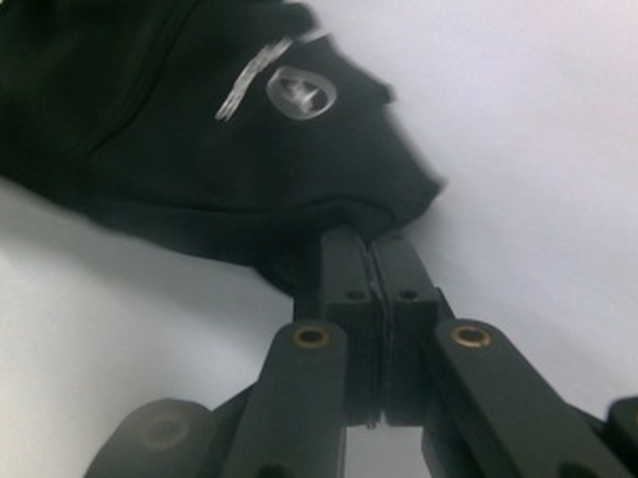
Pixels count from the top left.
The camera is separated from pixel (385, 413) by 3.2 in.
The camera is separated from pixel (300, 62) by 6.2 in.
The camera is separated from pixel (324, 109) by 5.7 in.
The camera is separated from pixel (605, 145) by 7.3 in.
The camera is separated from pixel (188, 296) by 6.4 in.
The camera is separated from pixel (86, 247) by 7.0 in.
